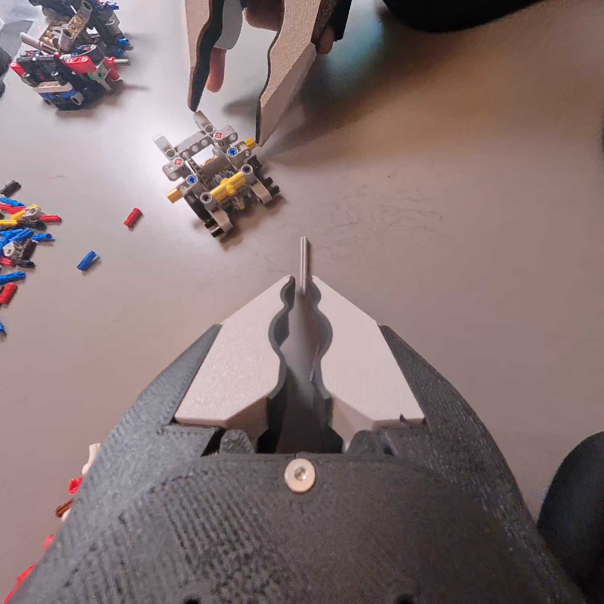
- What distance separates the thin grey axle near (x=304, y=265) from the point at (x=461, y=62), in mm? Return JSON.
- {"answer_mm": 200}
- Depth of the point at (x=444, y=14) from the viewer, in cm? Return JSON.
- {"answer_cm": 19.5}
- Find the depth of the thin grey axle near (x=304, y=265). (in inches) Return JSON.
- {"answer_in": 6.1}
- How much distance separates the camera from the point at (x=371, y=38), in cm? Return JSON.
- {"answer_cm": 21.2}
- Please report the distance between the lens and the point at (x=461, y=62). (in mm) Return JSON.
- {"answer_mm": 190}
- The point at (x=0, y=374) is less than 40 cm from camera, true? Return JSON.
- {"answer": true}
